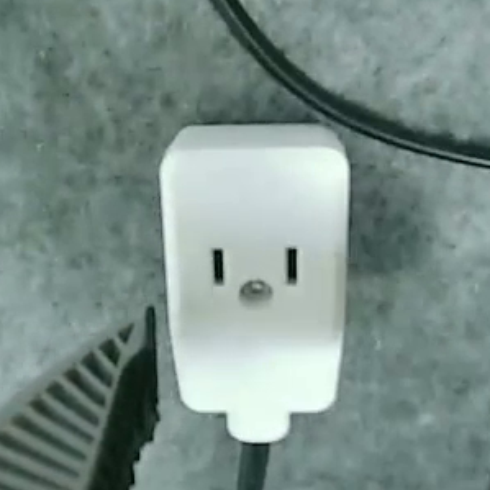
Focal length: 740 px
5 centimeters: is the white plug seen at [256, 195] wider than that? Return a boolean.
False
